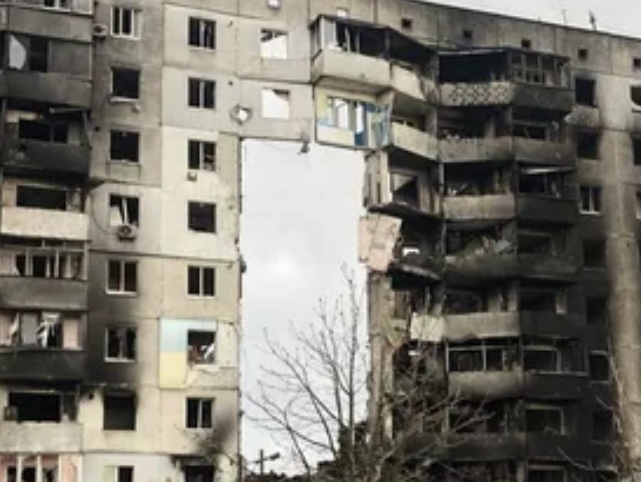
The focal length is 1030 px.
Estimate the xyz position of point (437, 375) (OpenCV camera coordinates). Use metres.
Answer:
(5.77, 6.56, 49.89)

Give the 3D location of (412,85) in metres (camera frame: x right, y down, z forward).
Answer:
(5.01, -8.35, 56.99)

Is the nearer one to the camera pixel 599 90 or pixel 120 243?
pixel 120 243

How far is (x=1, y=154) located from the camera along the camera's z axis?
1843 inches

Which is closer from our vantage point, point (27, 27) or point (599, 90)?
point (27, 27)

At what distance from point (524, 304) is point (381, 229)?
957cm

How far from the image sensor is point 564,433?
5192cm

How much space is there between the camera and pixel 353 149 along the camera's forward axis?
181ft

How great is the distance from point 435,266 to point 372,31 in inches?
515

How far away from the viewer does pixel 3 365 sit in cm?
4415

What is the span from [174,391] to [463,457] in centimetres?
1444

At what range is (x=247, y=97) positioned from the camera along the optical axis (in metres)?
53.6

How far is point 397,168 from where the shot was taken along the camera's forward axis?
5674 centimetres

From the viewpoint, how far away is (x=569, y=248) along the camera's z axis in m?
56.9

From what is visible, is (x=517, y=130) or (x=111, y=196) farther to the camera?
(x=517, y=130)

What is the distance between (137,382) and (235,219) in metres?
9.51

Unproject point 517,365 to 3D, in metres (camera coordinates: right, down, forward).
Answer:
(10.22, 6.43, 52.54)

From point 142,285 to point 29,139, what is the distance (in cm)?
841

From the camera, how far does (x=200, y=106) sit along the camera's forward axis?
52.7m

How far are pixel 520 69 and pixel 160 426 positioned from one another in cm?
2885

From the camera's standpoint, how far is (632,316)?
56.9m
